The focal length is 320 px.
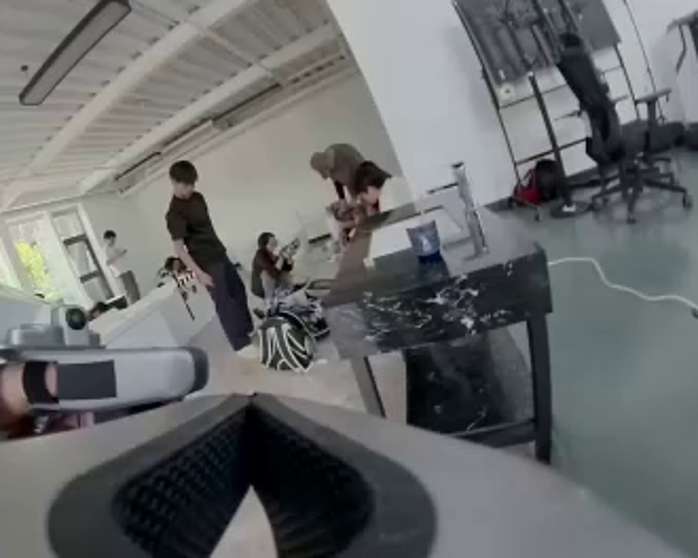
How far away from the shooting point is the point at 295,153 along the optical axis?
16.007 feet

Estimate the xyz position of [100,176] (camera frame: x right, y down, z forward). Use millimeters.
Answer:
(-3845, -1614, 3838)

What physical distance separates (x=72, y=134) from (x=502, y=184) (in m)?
4.373

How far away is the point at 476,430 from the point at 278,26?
3.999 m

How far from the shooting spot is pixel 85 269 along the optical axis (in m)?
3.979

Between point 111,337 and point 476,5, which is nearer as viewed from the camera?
point 111,337

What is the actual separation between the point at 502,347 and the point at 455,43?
2370 mm

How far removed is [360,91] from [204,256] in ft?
12.983

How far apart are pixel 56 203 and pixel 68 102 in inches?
93.93

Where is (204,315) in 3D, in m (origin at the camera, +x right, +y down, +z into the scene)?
(-1.722, 0.482, 3.586)

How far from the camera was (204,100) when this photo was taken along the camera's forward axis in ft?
12.313

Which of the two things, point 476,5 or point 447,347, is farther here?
point 476,5

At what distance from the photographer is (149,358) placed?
132mm

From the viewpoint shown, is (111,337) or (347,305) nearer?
(347,305)

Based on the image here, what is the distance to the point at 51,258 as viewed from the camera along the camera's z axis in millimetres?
3600

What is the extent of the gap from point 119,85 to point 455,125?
3104 mm

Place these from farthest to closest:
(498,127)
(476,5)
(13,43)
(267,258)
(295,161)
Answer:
(295,161) → (267,258) → (498,127) → (476,5) → (13,43)

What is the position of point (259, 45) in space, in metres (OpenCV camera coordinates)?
(-0.927, -2.824, 3.159)

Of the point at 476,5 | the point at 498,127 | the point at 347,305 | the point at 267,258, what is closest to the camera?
the point at 347,305

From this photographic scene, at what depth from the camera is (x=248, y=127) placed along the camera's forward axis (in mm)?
4669

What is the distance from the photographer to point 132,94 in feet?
8.736

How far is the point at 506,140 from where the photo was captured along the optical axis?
2314mm

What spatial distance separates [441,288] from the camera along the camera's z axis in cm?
70.7
